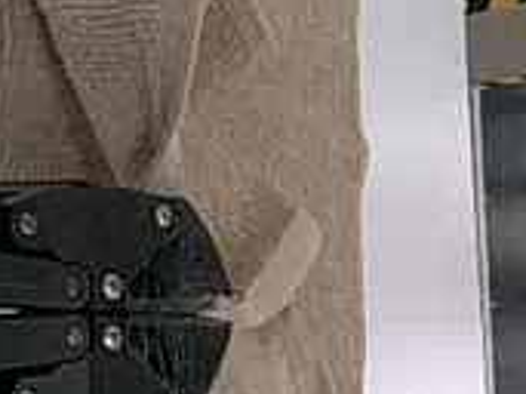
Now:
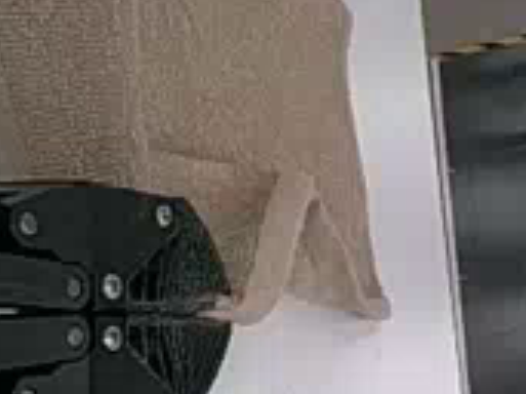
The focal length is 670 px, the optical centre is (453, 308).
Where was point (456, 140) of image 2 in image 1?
[494, 166]
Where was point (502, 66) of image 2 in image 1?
out of view
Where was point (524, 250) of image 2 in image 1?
out of view
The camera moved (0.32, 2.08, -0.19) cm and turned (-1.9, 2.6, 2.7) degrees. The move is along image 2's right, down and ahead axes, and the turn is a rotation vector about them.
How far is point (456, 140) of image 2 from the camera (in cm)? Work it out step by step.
In image 1: (494, 166)
Lens distortion: small
With the camera's turn undone = (494, 166) rotated by (1.9, -2.6, -2.7) degrees = (456, 142)
Parallax in y = 142 - 140 = 2 px, too small to triangulate
Depth ≈ 341.1 cm
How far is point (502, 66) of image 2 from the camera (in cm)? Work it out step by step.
In image 1: out of view, so can't triangulate
Depth ≈ 449.9 cm
